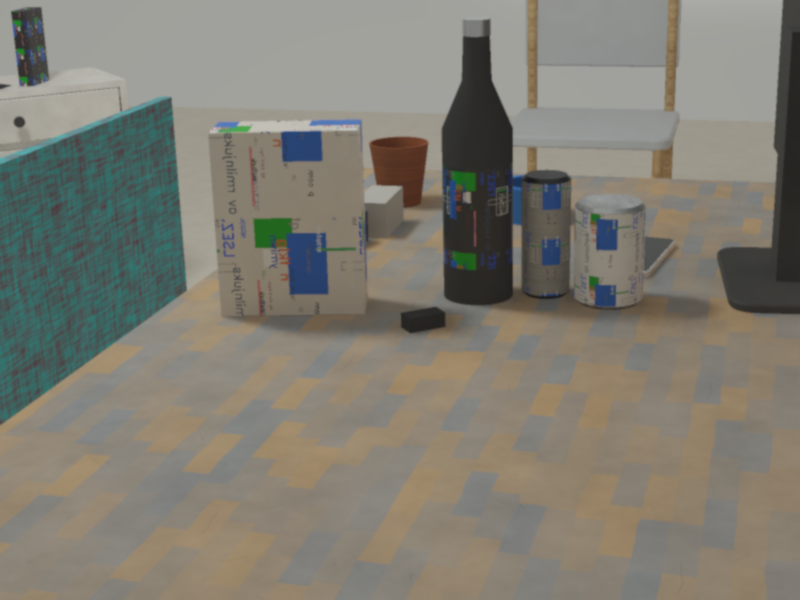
Q: How far is the block near (423, 319) from me, looking through this camera?
A: Roughly 4.4 ft from the viewpoint.
Q: i need the depth for the bottle near (477, 180)
A: Roughly 4.5 ft from the viewpoint.
Q: Tell me if the can near (546, 234) is beyond 10 ft from the camera.
A: no
Q: I'd like the distance from the camera to the spot at pixel (758, 303).
A: Close to 4.5 ft.
Q: Give the depth of the spot at pixel (312, 153) relative to the camera.
A: 4.4 ft.
Q: depth check: the spot at pixel (414, 323) vs the spot at pixel (344, 461), which is farther
A: I think the spot at pixel (414, 323).
Q: Work out how far the spot at pixel (568, 238) is from the camera's viewpoint.
A: Somewhere near 4.7 ft.
Q: Tell me how far it is between the bottle near (477, 180) and the block near (423, 319).
A: Around 0.5 ft, point to point.
